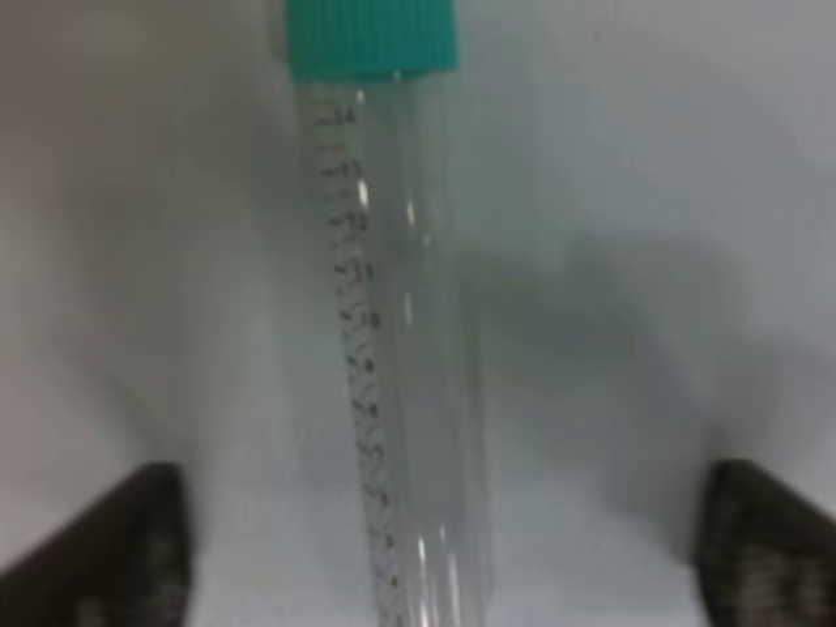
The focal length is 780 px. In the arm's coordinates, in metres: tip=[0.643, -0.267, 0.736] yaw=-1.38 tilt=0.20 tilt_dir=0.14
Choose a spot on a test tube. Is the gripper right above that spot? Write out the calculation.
Test tube: pixel (405, 328)
Going straight down, the gripper lands at: (443, 495)
Error right in the image ~ -0.006 m
Error up in the image ~ 0.028 m
Image right, in the arm's axes = (cos(yaw), sin(yaw)) = (cos(-1.38), sin(-1.38)) = (0.190, -0.982)
Image up, in the arm's axes = (-sin(yaw), cos(yaw)) = (0.982, 0.190)
Move = error right * image right + error up * image up = -0.006 * (0.190, -0.982) + 0.028 * (0.982, 0.190) = (0.026, 0.011) m
New position = tip + move = (0.643, -0.267) + (0.026, 0.011) = (0.669, -0.256) m
Distance to move = sqrt(0.026**2 + 0.011**2) = 0.028 m
Lined up (within 0.02 m)? 0.028 >= 0.02, so no
